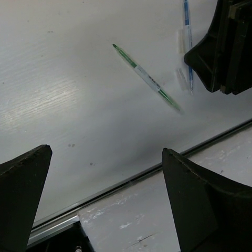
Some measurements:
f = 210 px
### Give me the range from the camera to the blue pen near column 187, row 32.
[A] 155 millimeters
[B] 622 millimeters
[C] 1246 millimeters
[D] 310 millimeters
D

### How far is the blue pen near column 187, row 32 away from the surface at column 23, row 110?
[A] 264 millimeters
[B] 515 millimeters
A

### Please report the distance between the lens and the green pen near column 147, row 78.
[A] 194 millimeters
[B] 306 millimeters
B

